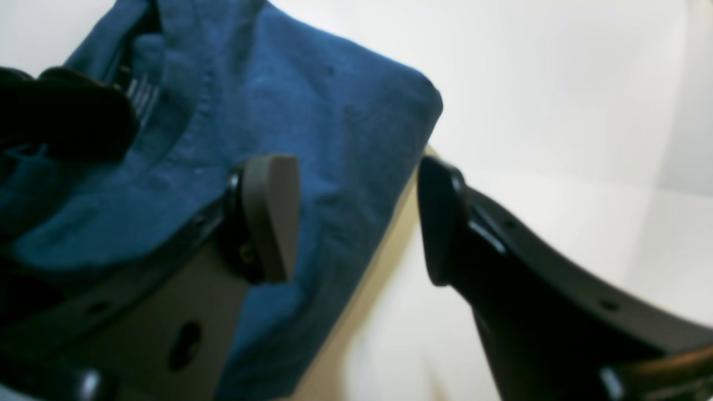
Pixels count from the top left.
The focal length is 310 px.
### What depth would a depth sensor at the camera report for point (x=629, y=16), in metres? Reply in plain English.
The z-distance from the camera to point (x=629, y=16) is 0.292 meters.

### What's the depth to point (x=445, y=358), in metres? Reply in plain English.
The camera sees point (x=445, y=358) at a depth of 0.182 meters.

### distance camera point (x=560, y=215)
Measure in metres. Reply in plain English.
The range from the camera to point (x=560, y=215) is 0.218 meters.

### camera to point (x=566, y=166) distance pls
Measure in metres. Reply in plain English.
In camera coordinates, point (x=566, y=166) has a depth of 0.232 meters.

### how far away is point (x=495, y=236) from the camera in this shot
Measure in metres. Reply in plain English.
The camera is separated from point (x=495, y=236) by 0.073 meters.

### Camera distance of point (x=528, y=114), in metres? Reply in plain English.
Point (x=528, y=114) lies at roughly 0.245 meters from the camera.

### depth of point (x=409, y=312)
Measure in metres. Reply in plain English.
The camera sees point (x=409, y=312) at a depth of 0.191 meters.

